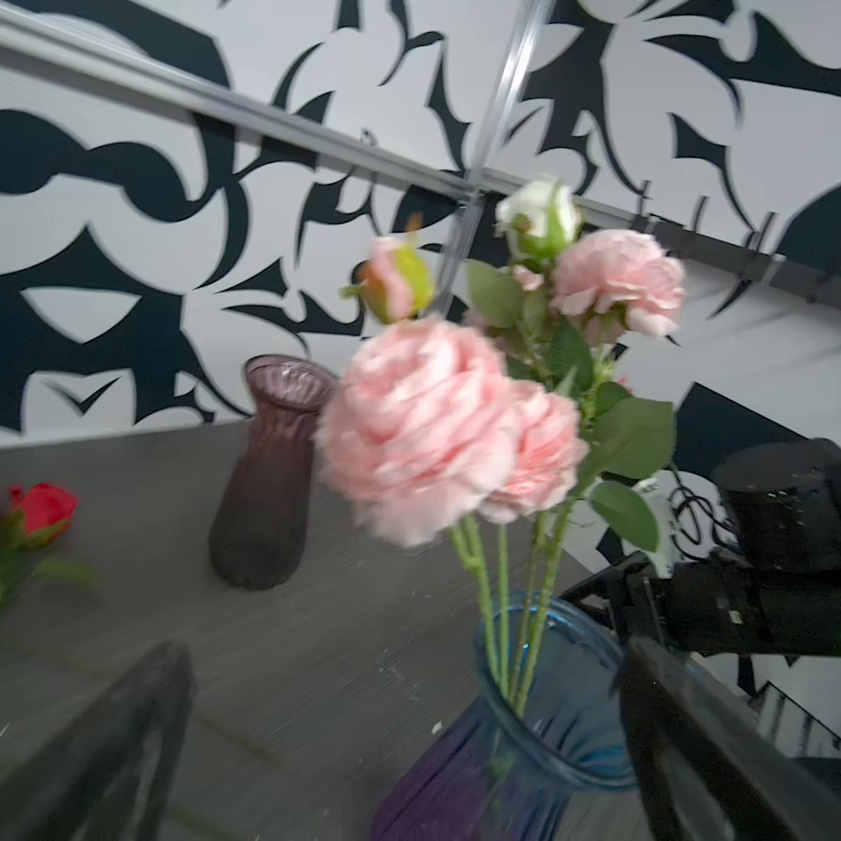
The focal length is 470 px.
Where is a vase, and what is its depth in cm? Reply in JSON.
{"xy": [258, 535], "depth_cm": 47.1}
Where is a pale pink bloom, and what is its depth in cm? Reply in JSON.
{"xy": [421, 430], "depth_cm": 14.0}
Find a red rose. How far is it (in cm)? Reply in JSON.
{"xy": [48, 503], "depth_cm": 44.9}
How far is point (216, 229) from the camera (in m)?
0.639
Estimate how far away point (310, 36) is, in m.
0.597
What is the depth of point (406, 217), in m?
0.853
